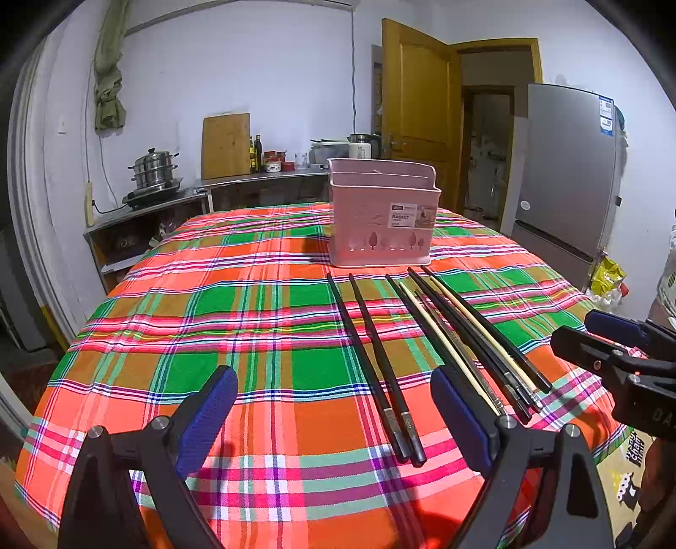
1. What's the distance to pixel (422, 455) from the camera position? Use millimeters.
130 mm
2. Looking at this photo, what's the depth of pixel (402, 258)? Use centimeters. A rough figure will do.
35 cm
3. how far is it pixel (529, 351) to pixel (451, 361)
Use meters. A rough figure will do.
0.09 m
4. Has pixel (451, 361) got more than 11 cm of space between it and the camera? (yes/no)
yes
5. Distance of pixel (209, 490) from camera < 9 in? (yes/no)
yes
